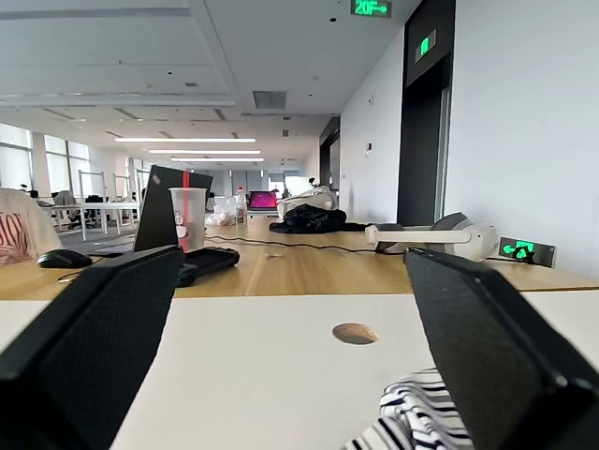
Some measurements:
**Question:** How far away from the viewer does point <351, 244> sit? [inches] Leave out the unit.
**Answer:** 34.7

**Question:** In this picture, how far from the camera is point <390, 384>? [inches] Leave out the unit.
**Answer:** 8.7

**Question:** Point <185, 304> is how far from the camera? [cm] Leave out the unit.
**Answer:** 39.7

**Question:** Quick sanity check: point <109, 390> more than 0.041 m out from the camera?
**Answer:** yes

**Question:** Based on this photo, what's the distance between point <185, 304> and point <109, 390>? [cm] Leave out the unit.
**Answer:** 36.2

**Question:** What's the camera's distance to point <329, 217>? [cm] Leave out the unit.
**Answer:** 127.9

